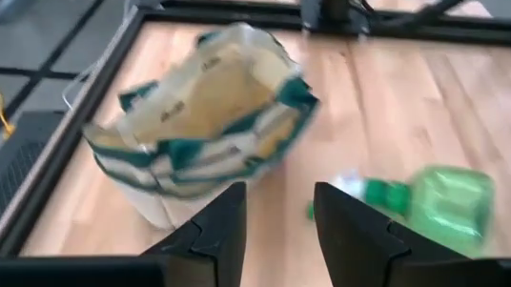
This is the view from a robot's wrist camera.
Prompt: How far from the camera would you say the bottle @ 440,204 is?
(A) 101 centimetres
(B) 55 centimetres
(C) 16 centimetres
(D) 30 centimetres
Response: (D) 30 centimetres

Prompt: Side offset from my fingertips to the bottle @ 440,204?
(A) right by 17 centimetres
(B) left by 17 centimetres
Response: (A) right by 17 centimetres

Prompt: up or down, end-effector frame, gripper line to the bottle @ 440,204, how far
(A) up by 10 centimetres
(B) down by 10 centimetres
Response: (B) down by 10 centimetres

